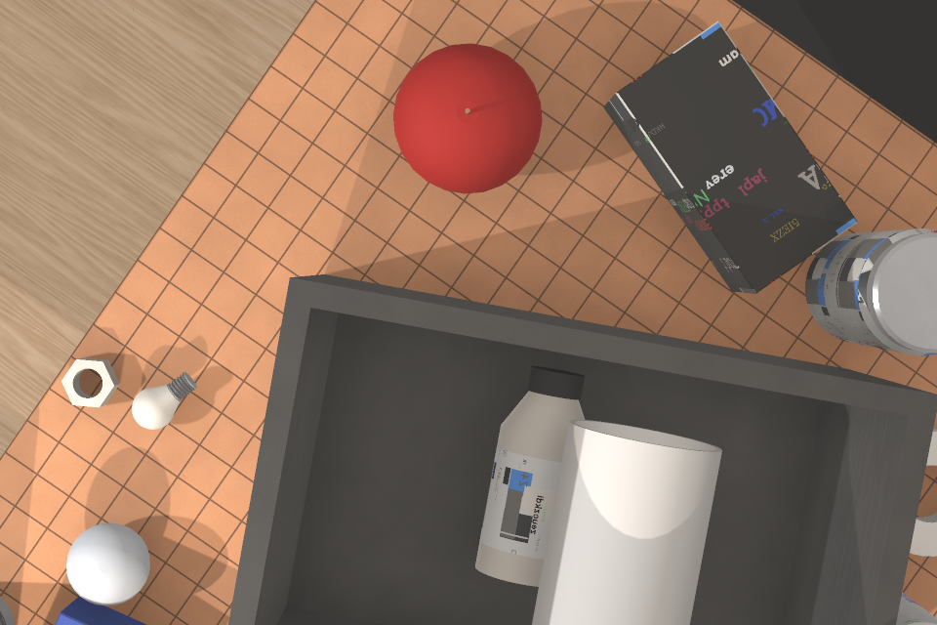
> What is the real-world size of the box @ 729,162 at its longest? A rough figure will do.
Approximately 0.13 m.
> Edge to edge, how wide is the nut @ 75,389? A rough figure will do.
0.03 m
> Is the breadth of the ball @ 107,563 smaller than 0.024 m?
No.
> The ball @ 107,563 — depth? A rough figure will do.
The ball @ 107,563 sits about 0.84 m away.
